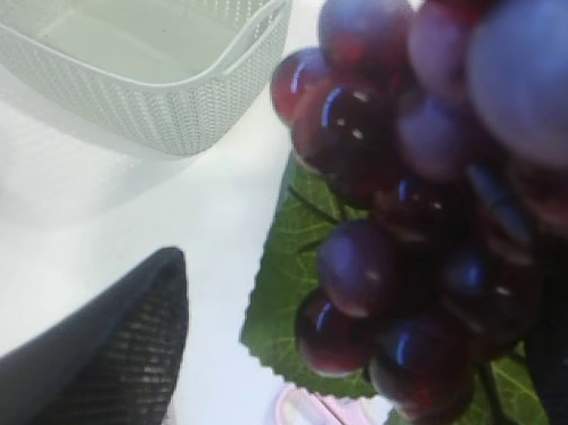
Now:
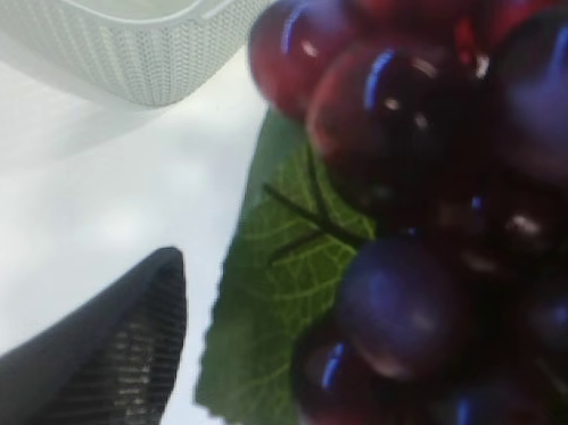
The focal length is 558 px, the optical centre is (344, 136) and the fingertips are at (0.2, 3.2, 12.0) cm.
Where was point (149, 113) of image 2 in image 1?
[183, 161]
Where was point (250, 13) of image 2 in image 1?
[266, 62]
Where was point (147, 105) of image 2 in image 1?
[180, 154]
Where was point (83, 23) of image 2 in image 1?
[120, 90]
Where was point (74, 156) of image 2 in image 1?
[118, 203]
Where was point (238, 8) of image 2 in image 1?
[254, 61]
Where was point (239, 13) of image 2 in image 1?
[255, 64]
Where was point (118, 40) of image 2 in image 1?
[151, 102]
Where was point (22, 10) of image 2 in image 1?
[66, 83]
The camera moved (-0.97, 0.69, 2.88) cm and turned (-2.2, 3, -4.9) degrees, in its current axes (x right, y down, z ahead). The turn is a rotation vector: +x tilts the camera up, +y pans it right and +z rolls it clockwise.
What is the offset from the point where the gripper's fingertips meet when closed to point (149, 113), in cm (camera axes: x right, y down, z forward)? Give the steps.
Match in image 1: (183, 161)
Lens distortion: small, but the parallax is too slight for a reliable depth
Depth ≈ 34.7 cm
Right of the camera = (x - centre x) * depth / focal length = (149 - 344) * 34.7 / 558 = -12.1 cm
Down from the camera = (y - centre y) * depth / focal length = (113 - 136) * 34.7 / 558 = -1.4 cm
Offset = (right, down, depth) - fingertips = (-12.1, -1.4, 34.7) - (0.2, 3.2, 12.0) = (-12.3, -4.6, 22.7) cm
Between the fingers? no
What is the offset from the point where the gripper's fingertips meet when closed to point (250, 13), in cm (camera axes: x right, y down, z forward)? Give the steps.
Match in image 1: (266, 62)
Lens distortion: small
Without the rotation = (266, 62) rotated by (2.2, -3, 4.9) degrees = (243, 32)
Parallax in y = 32 - 13 = 19 px
Pixels from centre = 32 - 136 = -104 px
Depth = (focal length * move down - pixels from centre * move ahead) / parallax = (558 * 0.69 - (-104) * 2.88) / 19 = (385.02 - (-299.52)) / 19 = 684.54 / 19 = 36.0 cm
Right of the camera = (x - centre x) * depth / focal length = (250 - 344) * 36.0 / 558 = -6.1 cm
Down from the camera = (y - centre y) * depth / focal length = (13 - 136) * 36.0 / 558 = -7.9 cm
Offset = (right, down, depth) - fingertips = (-6.1, -7.9, 36.0) - (0.2, 3.2, 12.0) = (-6.3, -11.1, 24.0) cm
Between the fingers? no
